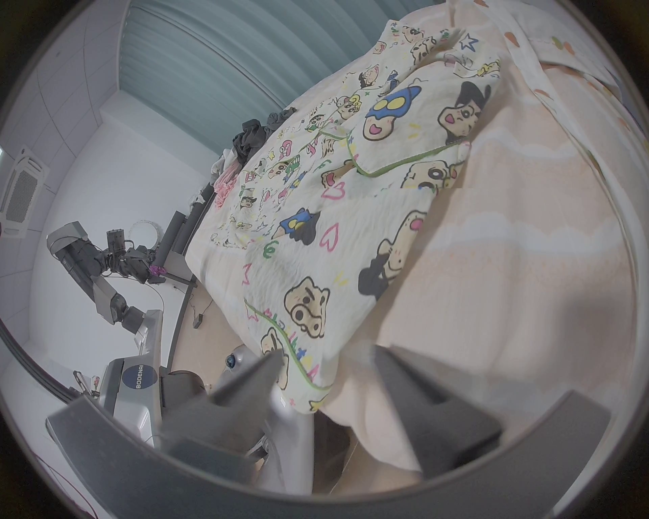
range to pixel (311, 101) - 59.1 centimetres
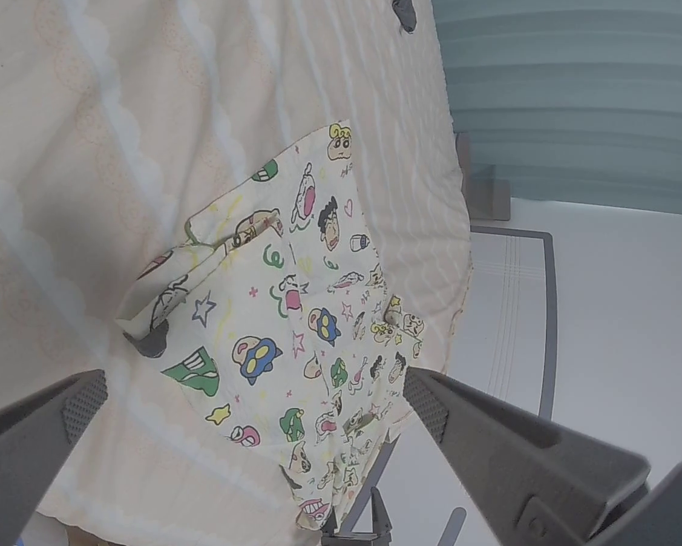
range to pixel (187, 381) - 18.6 centimetres
